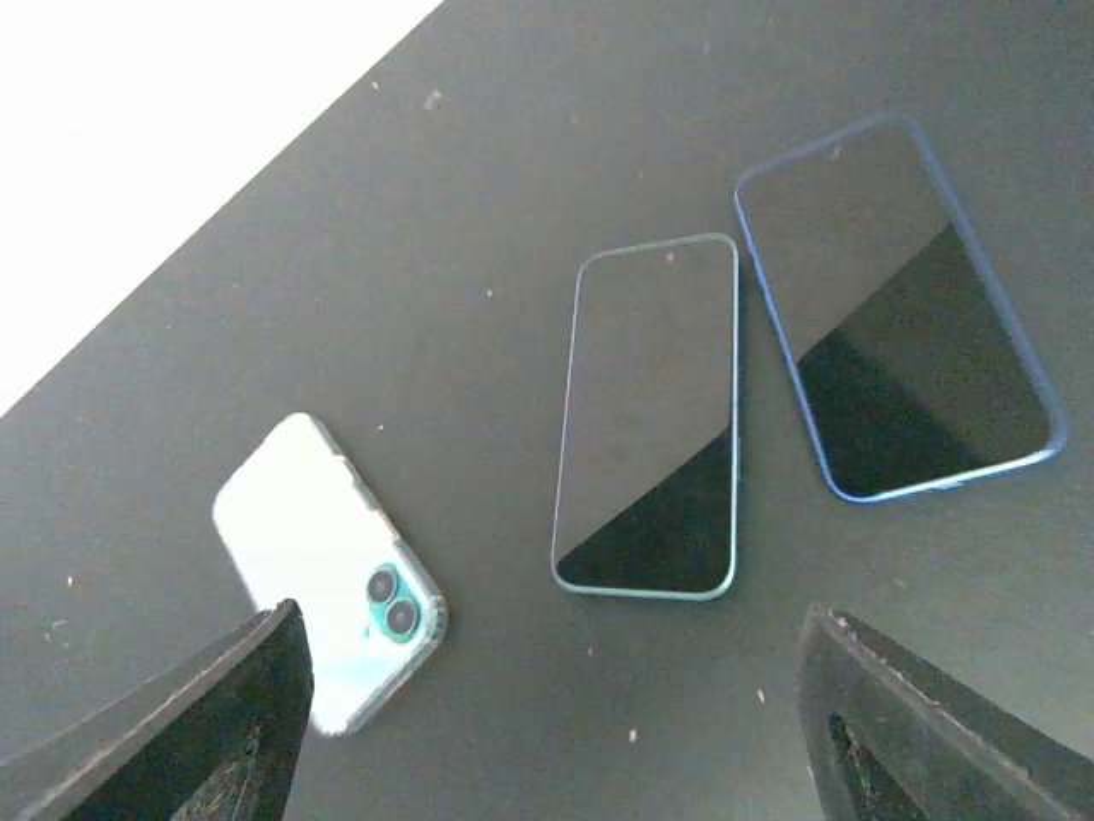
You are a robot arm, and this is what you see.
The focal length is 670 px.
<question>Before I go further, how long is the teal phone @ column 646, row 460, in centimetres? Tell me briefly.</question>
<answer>Roughly 14.8 cm at its longest.</answer>
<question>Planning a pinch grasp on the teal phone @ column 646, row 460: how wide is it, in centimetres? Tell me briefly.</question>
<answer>Best guess: 7.2 cm.</answer>
